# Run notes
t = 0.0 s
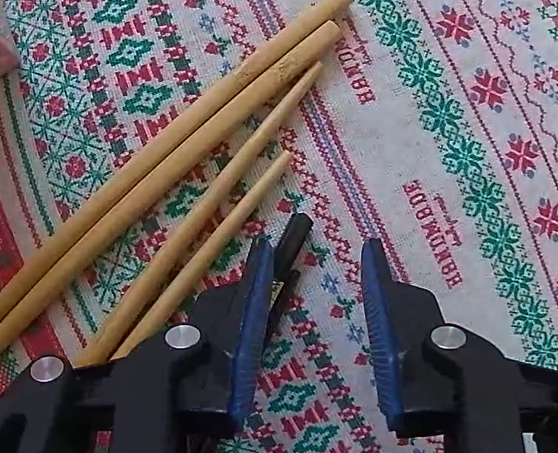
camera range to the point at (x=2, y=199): 0.13 metres.
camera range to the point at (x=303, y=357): 0.14 metres.
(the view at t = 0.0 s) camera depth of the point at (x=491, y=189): 0.15 metres.
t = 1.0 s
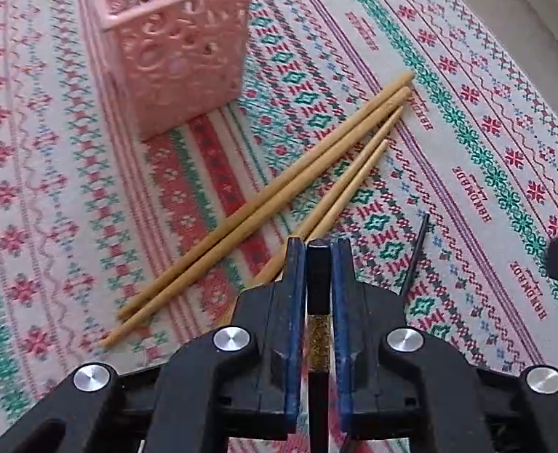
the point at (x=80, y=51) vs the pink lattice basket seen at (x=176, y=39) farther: The point at (x=80, y=51).
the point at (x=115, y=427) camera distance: 0.07 metres.
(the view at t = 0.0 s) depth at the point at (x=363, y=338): 0.14 metres.
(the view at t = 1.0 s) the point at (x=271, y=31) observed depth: 0.29 metres.
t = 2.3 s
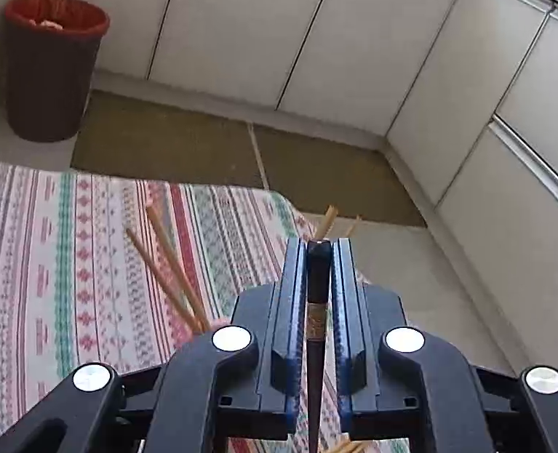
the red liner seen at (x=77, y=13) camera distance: 0.94 metres.
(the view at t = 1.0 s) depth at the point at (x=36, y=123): 0.24 metres.
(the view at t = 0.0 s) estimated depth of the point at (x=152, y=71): 0.14 metres.
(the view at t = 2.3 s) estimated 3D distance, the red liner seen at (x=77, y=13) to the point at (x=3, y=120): 0.33 metres.
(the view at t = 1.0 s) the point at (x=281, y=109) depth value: 0.27 metres.
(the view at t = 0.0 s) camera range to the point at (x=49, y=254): 0.13 metres.
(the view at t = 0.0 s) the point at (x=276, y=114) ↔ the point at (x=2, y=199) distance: 0.10 metres.
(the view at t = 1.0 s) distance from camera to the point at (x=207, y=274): 0.23 metres.
